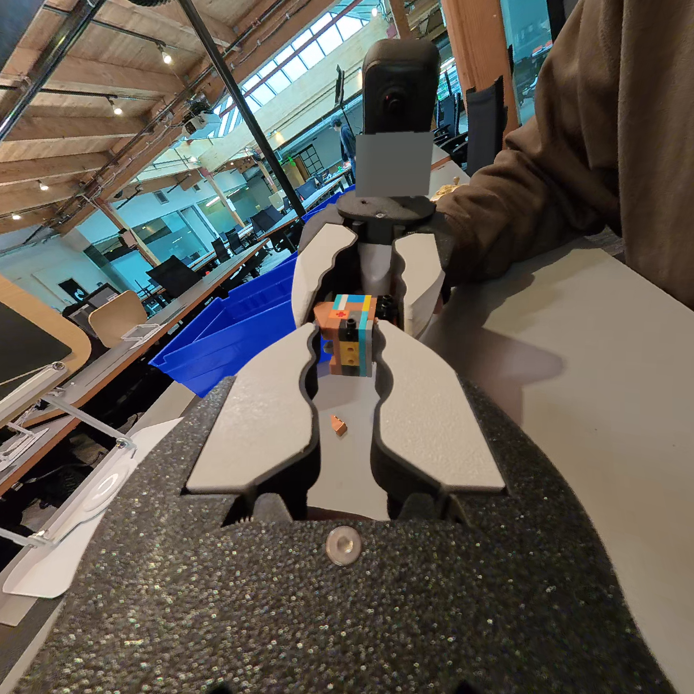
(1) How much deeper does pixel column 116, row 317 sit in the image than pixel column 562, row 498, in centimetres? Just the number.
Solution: 166.8
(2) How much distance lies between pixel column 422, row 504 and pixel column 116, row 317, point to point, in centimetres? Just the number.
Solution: 217.8
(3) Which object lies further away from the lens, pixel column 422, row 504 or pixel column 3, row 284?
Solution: pixel column 3, row 284
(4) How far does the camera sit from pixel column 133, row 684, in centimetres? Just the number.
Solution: 3.7
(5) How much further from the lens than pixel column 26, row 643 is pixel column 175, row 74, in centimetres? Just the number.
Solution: 438.3
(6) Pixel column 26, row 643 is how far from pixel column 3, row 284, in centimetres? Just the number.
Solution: 44.4
